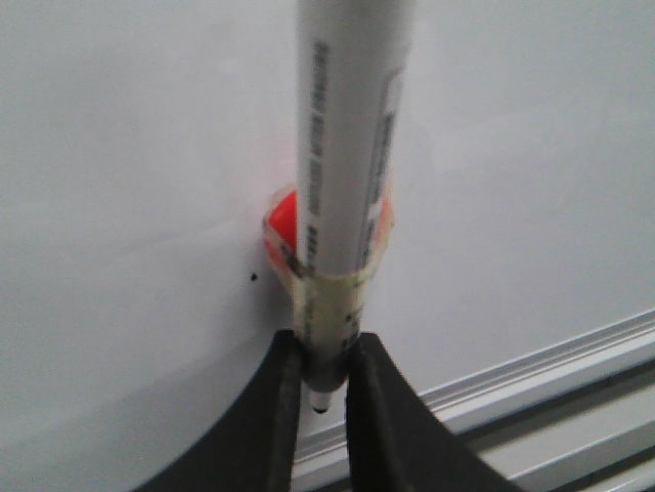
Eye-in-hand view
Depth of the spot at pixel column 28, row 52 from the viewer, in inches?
3.5 in
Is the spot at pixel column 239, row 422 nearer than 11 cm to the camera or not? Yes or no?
Yes
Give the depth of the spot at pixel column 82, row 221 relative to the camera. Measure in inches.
4.2 in
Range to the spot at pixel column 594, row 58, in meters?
0.123 m
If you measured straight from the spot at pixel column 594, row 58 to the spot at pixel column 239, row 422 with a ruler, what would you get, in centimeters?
11.4 cm
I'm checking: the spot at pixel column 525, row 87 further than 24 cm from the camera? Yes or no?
No
